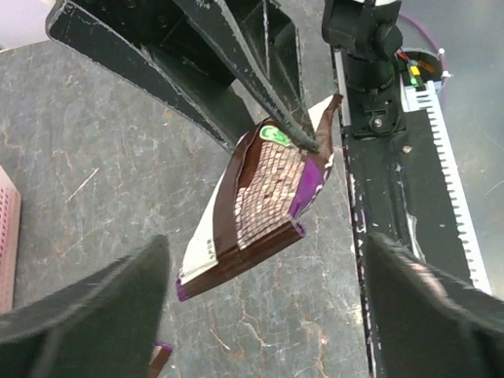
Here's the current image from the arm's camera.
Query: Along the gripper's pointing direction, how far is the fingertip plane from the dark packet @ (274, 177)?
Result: 0.016 m
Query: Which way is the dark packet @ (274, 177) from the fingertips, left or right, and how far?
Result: 0.003 m right
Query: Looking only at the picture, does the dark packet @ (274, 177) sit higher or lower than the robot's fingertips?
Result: higher
